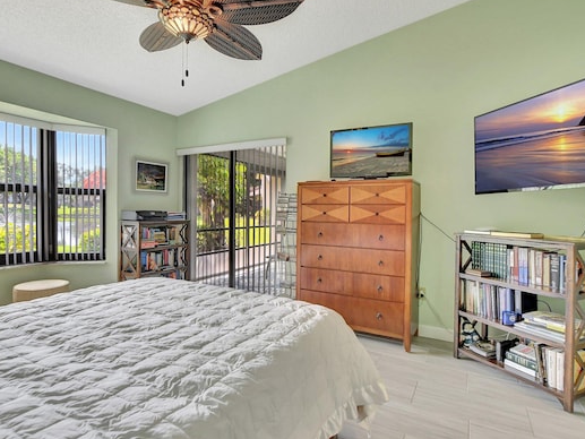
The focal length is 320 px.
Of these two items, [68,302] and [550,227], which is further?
[550,227]

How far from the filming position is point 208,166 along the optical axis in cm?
455

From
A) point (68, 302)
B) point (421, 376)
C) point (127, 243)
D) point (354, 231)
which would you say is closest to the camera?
point (68, 302)

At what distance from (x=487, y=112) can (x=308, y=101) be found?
5.86 feet

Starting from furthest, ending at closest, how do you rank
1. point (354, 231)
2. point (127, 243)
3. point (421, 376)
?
point (127, 243), point (354, 231), point (421, 376)

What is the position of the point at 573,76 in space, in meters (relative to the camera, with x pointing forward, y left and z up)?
(2.39, -2.16, 1.10)

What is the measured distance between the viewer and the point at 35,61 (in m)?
2.93

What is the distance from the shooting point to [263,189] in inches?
172

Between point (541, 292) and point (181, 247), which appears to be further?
point (181, 247)

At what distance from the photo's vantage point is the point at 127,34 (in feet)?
8.66

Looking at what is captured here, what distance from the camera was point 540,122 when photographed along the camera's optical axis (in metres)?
2.12

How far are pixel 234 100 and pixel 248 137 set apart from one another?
1.78 feet

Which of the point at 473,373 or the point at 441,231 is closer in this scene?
the point at 473,373

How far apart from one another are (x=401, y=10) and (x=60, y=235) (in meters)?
4.30

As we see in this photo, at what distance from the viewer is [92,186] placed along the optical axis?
3874mm

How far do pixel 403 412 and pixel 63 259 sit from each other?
389 cm

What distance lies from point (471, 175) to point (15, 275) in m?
4.64

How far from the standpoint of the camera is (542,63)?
249 centimetres

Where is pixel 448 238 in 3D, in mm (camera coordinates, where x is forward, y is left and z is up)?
(2905, -1437, -170)

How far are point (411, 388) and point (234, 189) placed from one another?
10.3ft

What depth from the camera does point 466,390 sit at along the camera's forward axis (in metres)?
2.11

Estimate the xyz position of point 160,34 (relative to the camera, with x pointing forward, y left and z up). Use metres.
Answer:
(2.03, 0.84, 1.18)

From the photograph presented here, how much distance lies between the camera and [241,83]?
3780 mm
